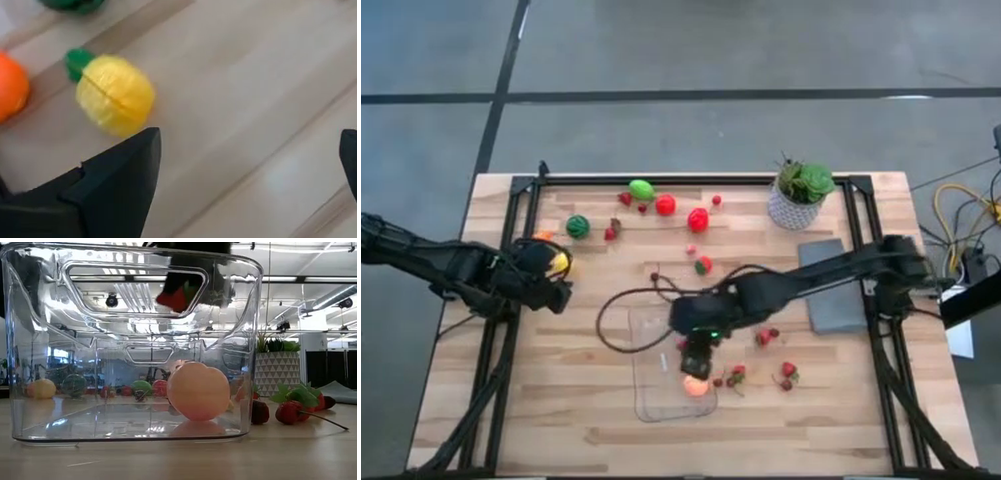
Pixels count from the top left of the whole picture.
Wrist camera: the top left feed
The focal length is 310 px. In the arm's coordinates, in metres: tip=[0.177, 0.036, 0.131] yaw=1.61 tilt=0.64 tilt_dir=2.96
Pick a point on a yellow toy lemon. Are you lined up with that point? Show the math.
Yellow toy lemon: pixel (114, 91)
Going straight down, the gripper lands at: (209, 159)
Error right in the image ≈ -0.068 m
Error up in the image ≈ 0.043 m
Image right, in the arm's axes = (cos(yaw), sin(yaw)) = (cos(1.61), sin(1.61)) = (-0.039, 0.999)
Image up, in the arm's axes = (-sin(yaw), cos(yaw)) = (-0.999, -0.039)
Move = error right × image right + error up × image up = -0.068 × (-0.039, 0.999) + 0.043 × (-0.999, -0.039) = (-0.040, -0.070) m
Target = tip + move = (0.177, 0.036) + (-0.040, -0.070) = (0.137, -0.034) m
Distance to move = √((-0.040)² + (-0.070)²) = 0.081 m
Lined up (within 0.02 m)? 0.081 ≥ 0.02, so no
